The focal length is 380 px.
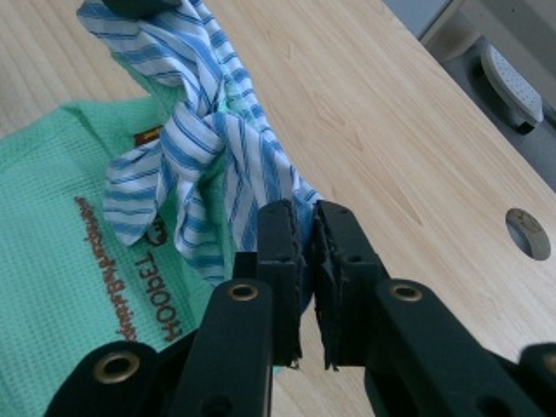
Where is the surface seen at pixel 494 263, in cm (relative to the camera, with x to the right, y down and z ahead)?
(16.6, 4.2, 29.2)

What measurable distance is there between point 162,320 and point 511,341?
23.4cm

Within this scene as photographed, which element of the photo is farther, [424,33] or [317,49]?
[424,33]

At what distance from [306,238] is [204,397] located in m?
0.053

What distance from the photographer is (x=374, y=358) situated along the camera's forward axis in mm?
72

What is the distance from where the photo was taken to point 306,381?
7.62 inches

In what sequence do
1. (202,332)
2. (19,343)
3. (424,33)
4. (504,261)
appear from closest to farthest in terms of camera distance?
(202,332) → (19,343) → (504,261) → (424,33)

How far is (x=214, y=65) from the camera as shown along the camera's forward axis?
116 mm

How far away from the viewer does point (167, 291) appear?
0.186m

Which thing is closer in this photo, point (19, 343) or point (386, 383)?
point (386, 383)

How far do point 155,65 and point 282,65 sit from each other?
0.626 feet

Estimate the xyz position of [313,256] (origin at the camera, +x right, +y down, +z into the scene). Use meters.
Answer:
(0.009, 0.012, 0.094)

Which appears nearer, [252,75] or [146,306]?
[146,306]

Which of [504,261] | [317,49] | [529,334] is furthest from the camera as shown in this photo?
[317,49]

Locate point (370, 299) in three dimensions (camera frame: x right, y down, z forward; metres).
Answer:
(0.017, 0.017, 0.070)

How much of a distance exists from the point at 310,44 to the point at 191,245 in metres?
0.265

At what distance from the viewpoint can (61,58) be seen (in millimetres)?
227

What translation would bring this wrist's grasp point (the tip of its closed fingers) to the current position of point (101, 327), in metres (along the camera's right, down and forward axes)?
(-0.086, 0.047, 0.055)

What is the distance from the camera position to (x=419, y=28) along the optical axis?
1262 mm

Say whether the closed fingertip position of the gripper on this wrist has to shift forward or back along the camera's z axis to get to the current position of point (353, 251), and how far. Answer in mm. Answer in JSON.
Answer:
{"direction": "back", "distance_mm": 36}

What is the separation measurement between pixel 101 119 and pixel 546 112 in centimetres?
199.2

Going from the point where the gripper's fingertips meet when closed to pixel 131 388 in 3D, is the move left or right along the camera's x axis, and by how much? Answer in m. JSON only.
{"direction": "left", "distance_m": 0.027}

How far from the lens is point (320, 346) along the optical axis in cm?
20.5

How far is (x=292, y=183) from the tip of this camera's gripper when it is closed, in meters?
0.025

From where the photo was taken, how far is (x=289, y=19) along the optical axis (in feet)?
1.110

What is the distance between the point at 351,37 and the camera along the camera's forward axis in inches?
14.37

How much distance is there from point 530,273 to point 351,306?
298 millimetres
